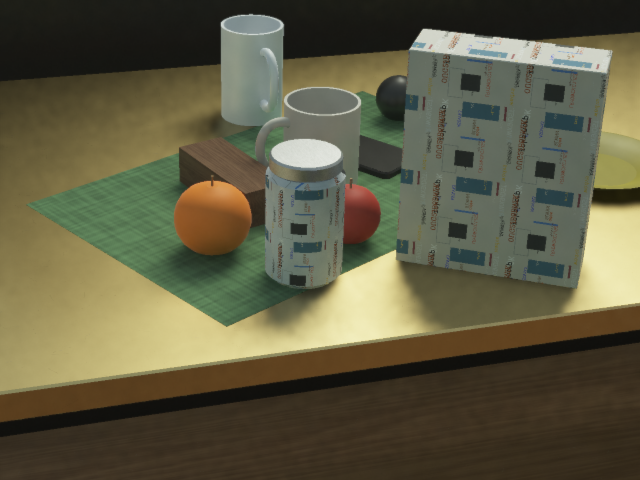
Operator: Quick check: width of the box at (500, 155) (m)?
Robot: 0.17
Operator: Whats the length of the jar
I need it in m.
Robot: 0.13
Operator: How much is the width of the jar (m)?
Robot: 0.07
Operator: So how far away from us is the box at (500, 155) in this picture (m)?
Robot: 1.16
